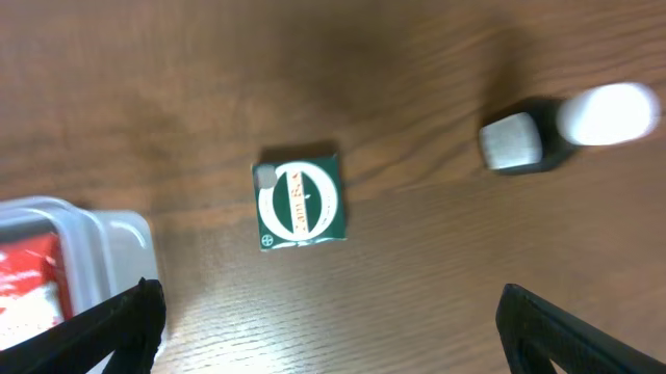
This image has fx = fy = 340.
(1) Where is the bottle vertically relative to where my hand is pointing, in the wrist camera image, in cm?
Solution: 1.3 cm up
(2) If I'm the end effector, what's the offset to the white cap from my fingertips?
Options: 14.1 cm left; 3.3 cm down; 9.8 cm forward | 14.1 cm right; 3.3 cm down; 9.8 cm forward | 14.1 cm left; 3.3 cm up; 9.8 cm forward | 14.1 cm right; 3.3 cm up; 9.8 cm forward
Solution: 14.1 cm right; 3.3 cm up; 9.8 cm forward
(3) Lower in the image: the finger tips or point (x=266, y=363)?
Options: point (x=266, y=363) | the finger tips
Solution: point (x=266, y=363)
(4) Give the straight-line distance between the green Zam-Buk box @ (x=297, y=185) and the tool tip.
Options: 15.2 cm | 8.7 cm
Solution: 15.2 cm
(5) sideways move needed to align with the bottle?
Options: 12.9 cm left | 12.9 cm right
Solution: 12.9 cm right
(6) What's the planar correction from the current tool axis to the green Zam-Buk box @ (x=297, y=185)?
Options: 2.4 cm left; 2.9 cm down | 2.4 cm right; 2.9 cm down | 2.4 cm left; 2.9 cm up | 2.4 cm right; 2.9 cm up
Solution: 2.4 cm left; 2.9 cm down
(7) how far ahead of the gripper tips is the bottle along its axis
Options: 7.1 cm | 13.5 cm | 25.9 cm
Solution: 13.5 cm
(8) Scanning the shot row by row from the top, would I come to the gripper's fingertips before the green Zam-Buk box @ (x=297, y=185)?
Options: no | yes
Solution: no
